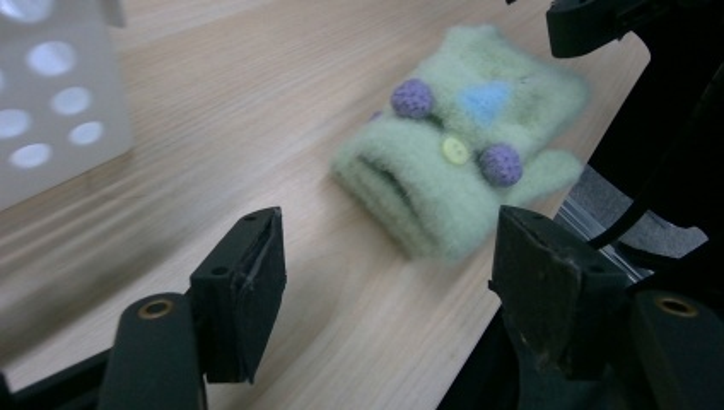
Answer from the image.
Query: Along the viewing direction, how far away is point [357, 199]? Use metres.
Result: 0.162 metres.
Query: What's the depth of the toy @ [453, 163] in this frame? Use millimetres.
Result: I'd say 140 millimetres.
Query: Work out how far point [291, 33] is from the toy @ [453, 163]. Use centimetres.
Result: approx 11.7 centimetres
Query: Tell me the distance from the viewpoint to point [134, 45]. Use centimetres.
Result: Estimated at 15.8 centimetres.
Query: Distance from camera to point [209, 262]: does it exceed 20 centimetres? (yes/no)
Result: no
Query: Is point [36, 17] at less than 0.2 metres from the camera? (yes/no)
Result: yes
